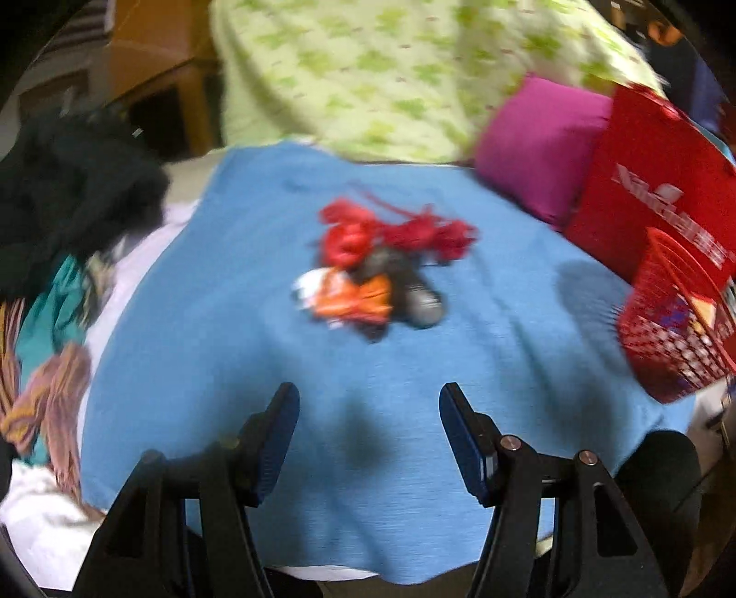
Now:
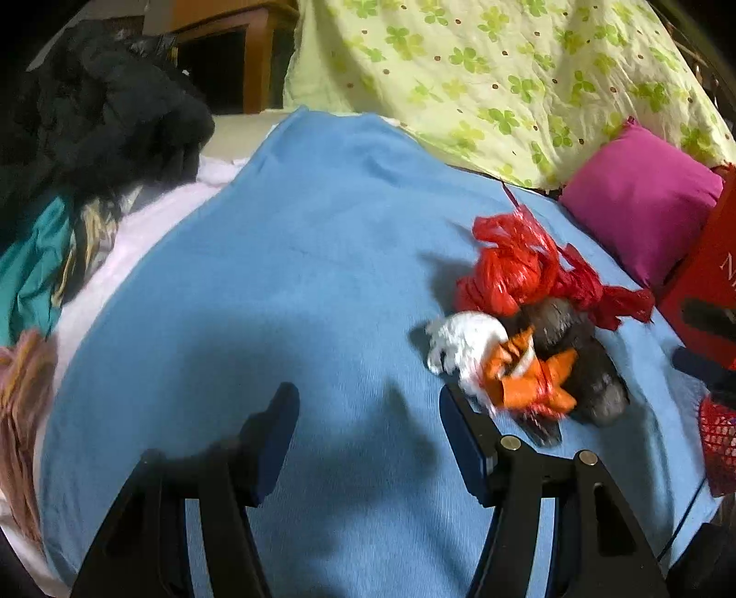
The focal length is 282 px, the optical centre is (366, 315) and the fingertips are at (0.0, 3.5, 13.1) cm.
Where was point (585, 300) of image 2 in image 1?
[409, 241]
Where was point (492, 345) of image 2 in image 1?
[322, 283]
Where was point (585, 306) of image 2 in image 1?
[414, 245]
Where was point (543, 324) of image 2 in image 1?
[369, 264]
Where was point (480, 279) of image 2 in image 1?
[326, 247]
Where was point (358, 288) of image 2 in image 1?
[263, 273]
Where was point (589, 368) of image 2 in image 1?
[402, 284]
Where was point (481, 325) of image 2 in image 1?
[318, 274]
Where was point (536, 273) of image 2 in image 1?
[360, 232]
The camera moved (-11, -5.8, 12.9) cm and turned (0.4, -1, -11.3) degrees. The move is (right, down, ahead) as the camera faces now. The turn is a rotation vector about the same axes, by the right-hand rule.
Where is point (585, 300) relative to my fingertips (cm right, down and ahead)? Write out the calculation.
Match in image 1: (409, 241)
Lens distortion: too large to triangulate
Depth by eye ≈ 18.3 cm
Right of the camera ≈ 18.2 cm
Down from the camera ≈ -1.2 cm
From the fingertips = (right, down, depth) − fingertips = (18.2, -1.2, 18.3) − (0.0, 3.5, 13.1) = (18.2, -4.7, 5.2) cm
If I closed now, would that point be between the fingertips? no
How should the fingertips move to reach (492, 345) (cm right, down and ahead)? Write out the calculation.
Match in image 1: (322, 283)
Lens distortion: small
Without the rotation = (322, 283) rotated by (-0.4, 1, 11.3) degrees = (334, 278)
Shift in x = 334 − 492 = -158 px
Pixels from centre = 334 − 366 = -32 px
Depth = (focal length × move right − pixels from centre × move ahead) / shift = (282 × (-11) − (-32) × 12.9) / (-158) = (-3102 − (-412.8)) / (-158) = -2689.2 / (-158) = 17.0 cm
Right of the camera ≈ 8.2 cm
Down from the camera ≈ 2.0 cm
From the fingertips = (right, down, depth) − fingertips = (8.2, 2.0, 17.0) − (0.0, 3.5, 13.1) = (8.2, -1.5, 3.9) cm
If I closed now, would that point be between the fingertips? no
